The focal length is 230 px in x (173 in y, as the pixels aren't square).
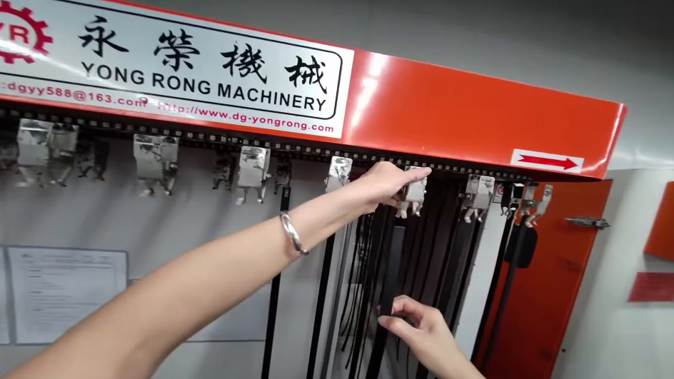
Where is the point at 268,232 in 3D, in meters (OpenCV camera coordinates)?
(-0.058, 0.050, 0.203)

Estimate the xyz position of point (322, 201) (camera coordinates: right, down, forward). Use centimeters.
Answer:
(-1.3, 1.6, 22.1)

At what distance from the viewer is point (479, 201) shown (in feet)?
0.983

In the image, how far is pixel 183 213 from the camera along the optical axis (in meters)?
0.580

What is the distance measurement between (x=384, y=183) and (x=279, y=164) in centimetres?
27.1

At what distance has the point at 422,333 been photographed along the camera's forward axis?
0.770 feet

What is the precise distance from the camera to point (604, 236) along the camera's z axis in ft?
2.257

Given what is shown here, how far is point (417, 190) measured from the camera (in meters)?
0.289

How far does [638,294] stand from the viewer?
0.628 m

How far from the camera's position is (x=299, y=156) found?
438 millimetres

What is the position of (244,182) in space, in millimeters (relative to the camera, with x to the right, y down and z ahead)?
(-103, -10, 283)

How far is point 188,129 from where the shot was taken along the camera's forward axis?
318 millimetres

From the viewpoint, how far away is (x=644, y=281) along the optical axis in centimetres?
62.8
